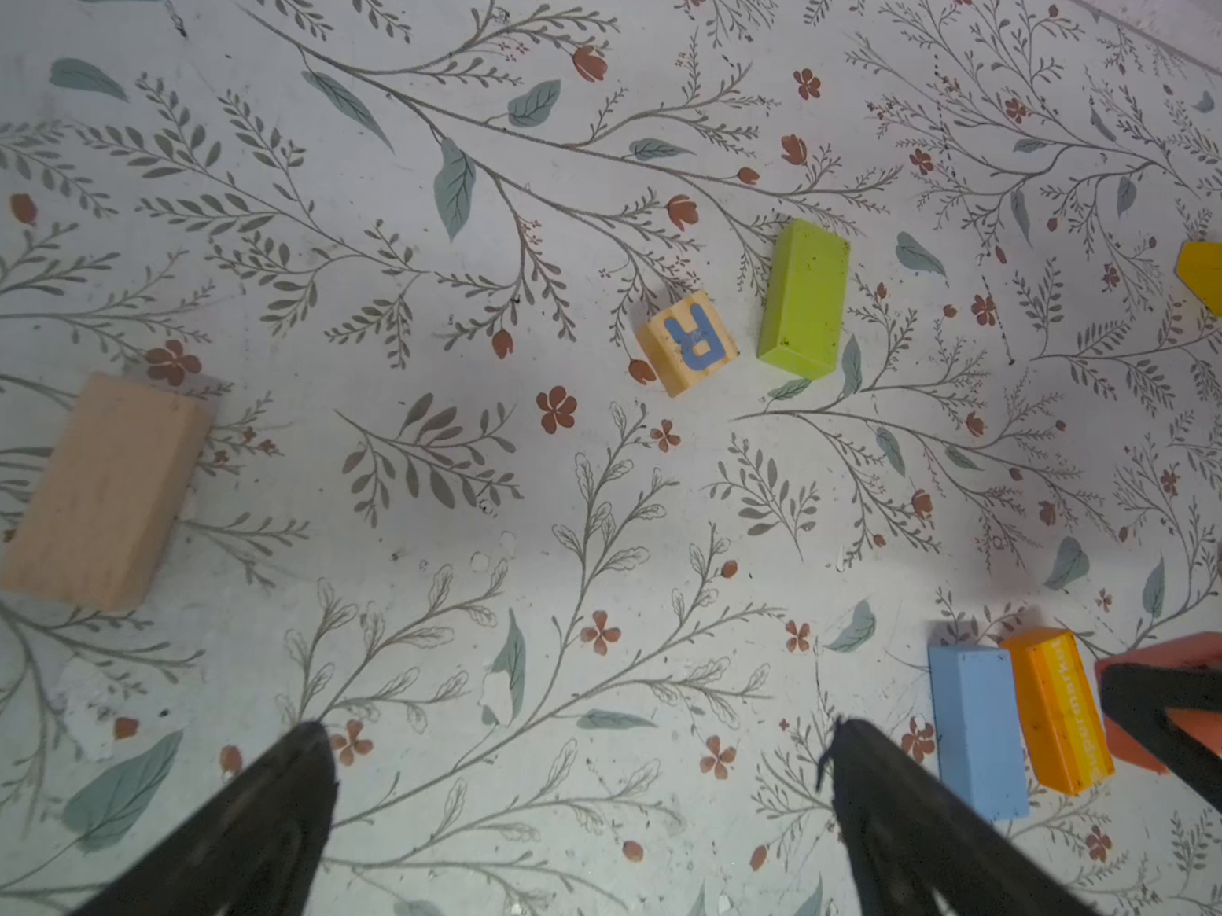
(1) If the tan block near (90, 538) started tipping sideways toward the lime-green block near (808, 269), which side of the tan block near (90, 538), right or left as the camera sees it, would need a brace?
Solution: right
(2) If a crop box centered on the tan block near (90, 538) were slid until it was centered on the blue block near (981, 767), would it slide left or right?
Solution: right
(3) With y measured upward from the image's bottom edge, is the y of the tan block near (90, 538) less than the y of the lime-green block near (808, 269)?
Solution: yes
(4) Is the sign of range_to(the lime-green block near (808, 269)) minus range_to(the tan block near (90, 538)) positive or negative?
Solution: positive
